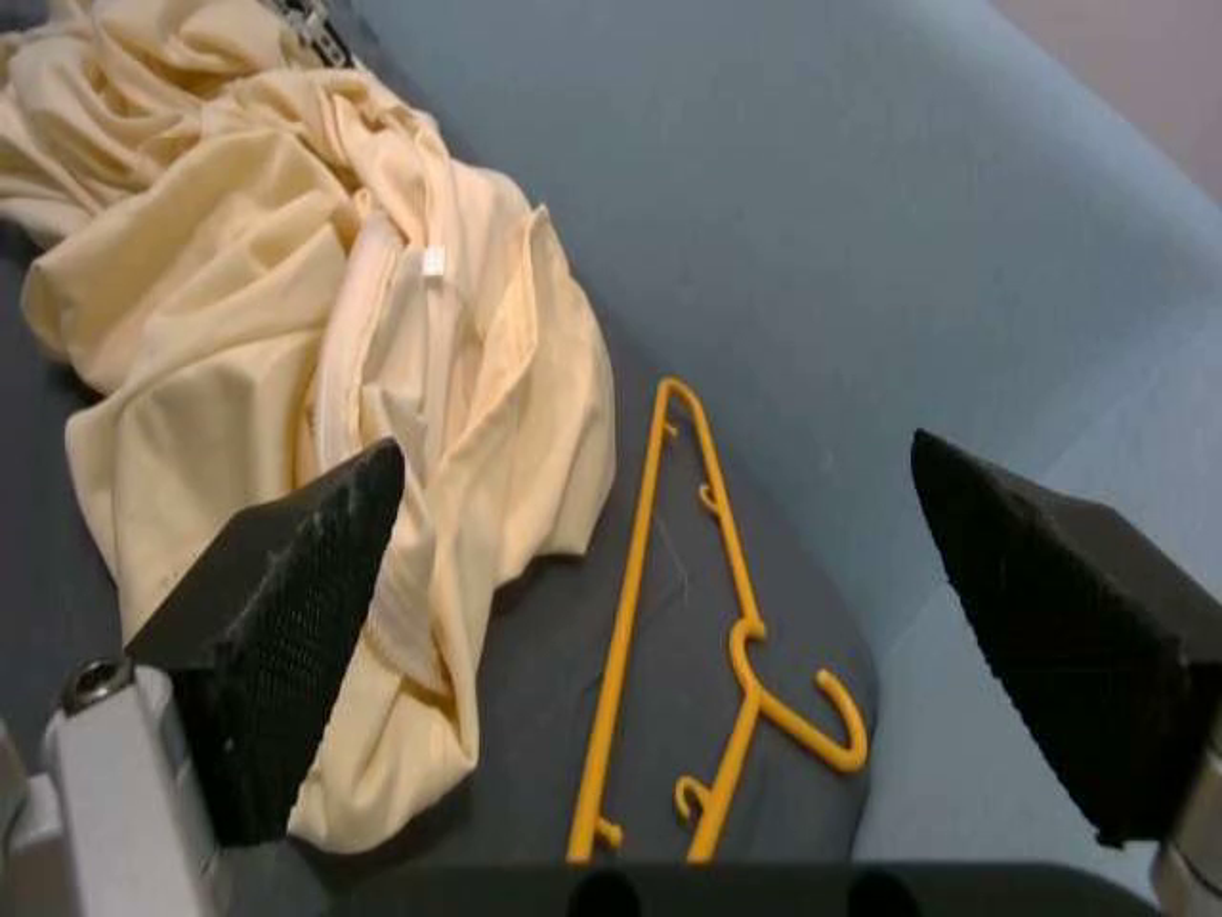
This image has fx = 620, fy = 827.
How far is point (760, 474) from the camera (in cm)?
62.9
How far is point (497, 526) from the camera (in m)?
0.31
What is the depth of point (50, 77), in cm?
32.1
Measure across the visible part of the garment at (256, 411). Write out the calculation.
Real size: about 27.6 cm
Opposite edges: (71, 465), (594, 315)
Apparent size = sqrt((594 - 71)^2 + (465 - 315)^2) = 544 px
